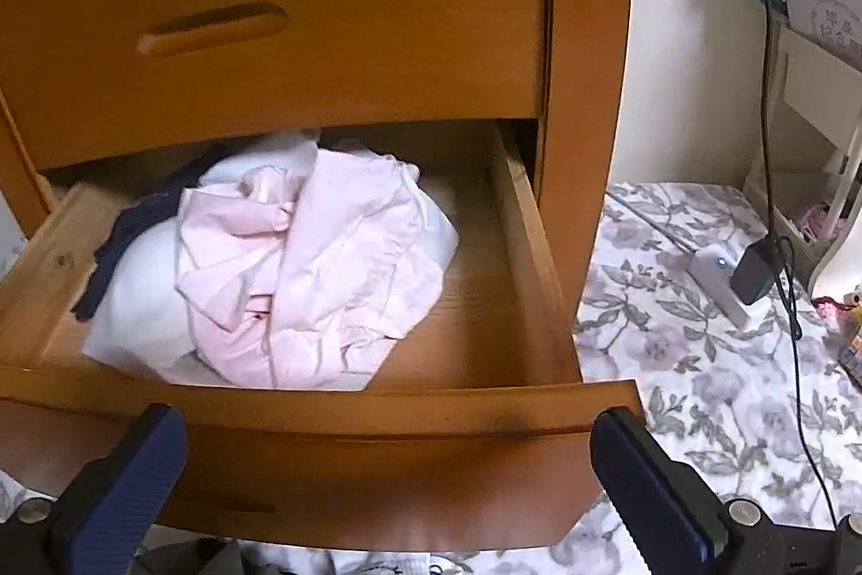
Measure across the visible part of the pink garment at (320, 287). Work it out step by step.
Physical size ≈ 13.0 cm
Endpoints: (298, 170), (337, 377)
Apparent size = √((337 − 298)² + (377 − 170)²) = 211 px
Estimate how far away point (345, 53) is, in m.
0.257
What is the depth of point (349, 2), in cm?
23.6
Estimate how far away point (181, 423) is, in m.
0.106
